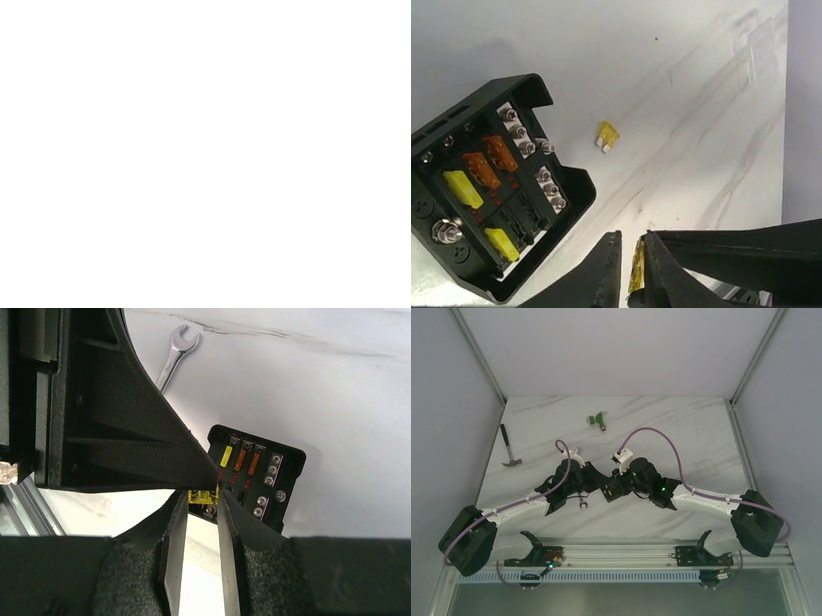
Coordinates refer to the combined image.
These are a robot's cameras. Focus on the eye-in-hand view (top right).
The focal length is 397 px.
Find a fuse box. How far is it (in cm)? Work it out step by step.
Location: (481, 187)
Opposite edges: (440, 115), (555, 244)
Size in pixels = sqrt((555 - 440)^2 + (244 - 115)^2) = 173 px
Actual size ≈ 8.9 cm
Depth = focal length * actual size / size in pixels = 397 * 8.9 / 173 = 20.4 cm
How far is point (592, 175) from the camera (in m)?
0.288
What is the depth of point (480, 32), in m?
0.206
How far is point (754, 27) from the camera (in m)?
0.507
